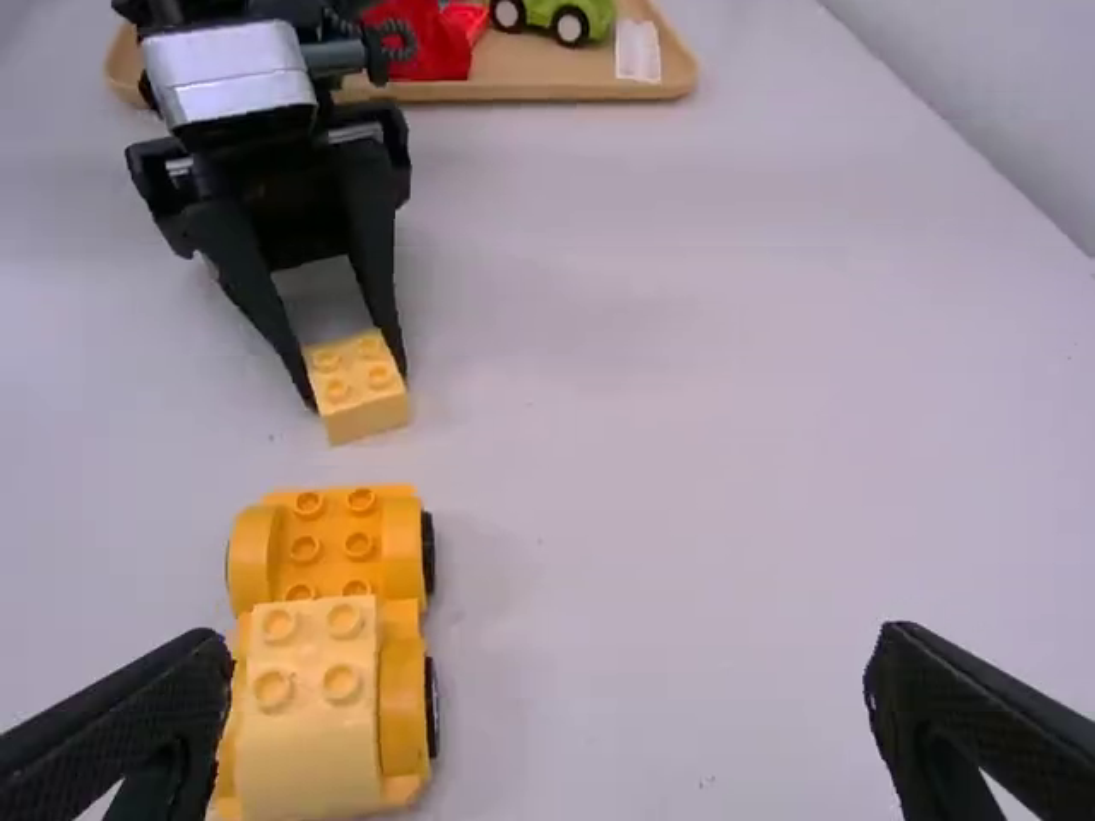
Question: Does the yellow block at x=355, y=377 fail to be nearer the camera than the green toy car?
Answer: no

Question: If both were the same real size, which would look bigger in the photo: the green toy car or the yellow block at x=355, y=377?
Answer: the yellow block

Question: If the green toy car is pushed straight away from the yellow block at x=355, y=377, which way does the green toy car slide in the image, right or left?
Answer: right

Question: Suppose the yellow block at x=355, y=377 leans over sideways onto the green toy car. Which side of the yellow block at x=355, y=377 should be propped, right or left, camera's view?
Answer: right

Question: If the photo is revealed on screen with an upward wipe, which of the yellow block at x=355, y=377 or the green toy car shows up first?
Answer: the yellow block

